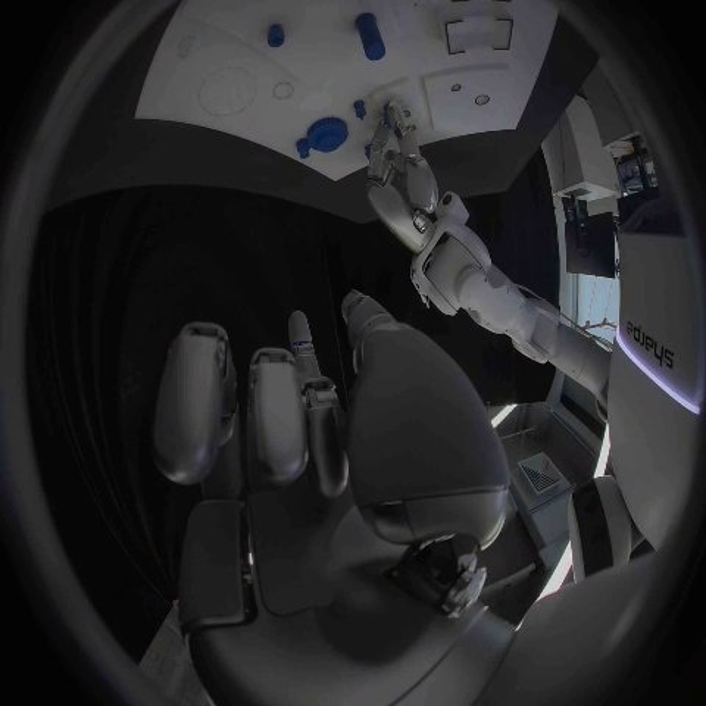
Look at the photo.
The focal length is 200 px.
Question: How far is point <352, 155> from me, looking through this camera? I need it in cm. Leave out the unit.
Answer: 29.9

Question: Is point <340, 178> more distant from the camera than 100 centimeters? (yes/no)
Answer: No.

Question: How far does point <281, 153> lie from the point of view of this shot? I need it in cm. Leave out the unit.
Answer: 24.9

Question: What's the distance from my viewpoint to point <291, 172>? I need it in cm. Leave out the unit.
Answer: 31.4

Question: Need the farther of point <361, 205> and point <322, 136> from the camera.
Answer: point <361, 205>

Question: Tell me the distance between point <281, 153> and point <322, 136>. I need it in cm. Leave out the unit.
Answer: 8.2

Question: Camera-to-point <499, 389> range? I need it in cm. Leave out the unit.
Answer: 110.5

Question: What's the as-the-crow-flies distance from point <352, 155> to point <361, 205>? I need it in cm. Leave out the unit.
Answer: 29.1

